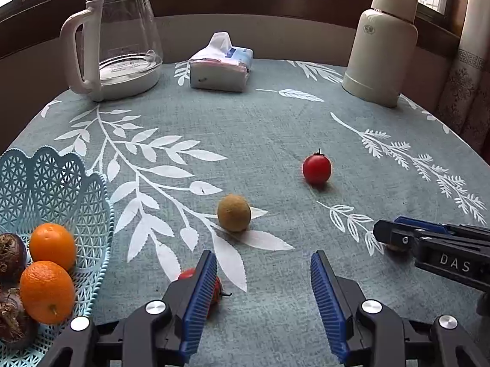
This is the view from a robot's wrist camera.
- the red tomato at 317,165 grip opening (inches): 1.2
- larger camera distance the bottle at 386,36 or the red tomato at 317,165: bottle
- the bottle at 386,36 distance from the red tomato at 317,165 (inches): 13.1
